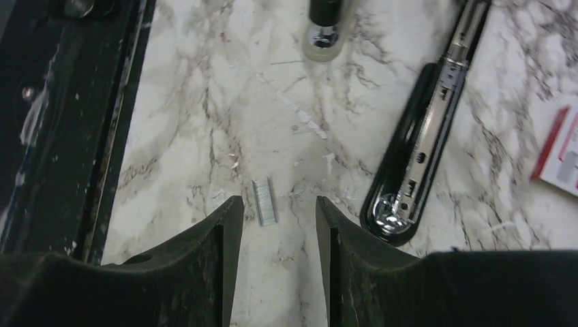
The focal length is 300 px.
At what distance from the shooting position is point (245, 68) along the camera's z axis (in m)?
0.268

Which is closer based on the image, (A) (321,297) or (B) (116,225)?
(A) (321,297)

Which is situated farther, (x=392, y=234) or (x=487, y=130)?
(x=487, y=130)

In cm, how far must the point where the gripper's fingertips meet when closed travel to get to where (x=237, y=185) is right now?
9.6

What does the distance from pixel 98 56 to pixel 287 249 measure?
0.256 meters

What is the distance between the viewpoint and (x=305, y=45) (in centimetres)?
26.6

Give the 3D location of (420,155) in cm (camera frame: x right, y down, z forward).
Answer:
(9.1, -0.7, 20.7)

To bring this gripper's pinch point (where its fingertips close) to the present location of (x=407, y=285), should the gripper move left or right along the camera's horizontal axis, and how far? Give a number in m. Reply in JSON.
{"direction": "right", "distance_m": 0.023}

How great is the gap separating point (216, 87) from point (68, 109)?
13.8 centimetres

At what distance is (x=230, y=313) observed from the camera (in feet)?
0.389

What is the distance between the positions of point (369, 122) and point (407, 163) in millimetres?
52

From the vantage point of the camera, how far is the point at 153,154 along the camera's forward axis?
0.250 m

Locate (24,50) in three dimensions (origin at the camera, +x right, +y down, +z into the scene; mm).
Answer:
(-260, -113, 286)

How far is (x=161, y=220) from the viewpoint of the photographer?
23.4 cm

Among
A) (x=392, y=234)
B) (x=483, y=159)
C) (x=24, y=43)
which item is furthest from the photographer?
(x=24, y=43)

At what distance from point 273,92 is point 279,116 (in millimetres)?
24

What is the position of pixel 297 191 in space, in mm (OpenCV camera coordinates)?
(5, 21, 233)

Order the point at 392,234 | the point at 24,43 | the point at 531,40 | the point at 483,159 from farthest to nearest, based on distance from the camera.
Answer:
the point at 24,43 > the point at 531,40 > the point at 483,159 > the point at 392,234

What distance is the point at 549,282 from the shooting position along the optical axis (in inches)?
1.23

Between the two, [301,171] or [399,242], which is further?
[301,171]

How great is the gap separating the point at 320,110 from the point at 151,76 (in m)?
0.160

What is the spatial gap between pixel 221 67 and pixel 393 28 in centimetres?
16.2

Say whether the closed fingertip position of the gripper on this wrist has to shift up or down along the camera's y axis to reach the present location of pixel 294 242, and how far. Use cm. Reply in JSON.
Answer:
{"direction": "down", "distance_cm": 3.9}

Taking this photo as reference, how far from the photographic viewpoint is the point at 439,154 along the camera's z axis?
221mm

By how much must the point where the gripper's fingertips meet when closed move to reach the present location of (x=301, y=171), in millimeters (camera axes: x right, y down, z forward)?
(14, -14, 88)

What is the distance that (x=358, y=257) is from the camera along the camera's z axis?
0.238ft

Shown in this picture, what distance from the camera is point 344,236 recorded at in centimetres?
9.0
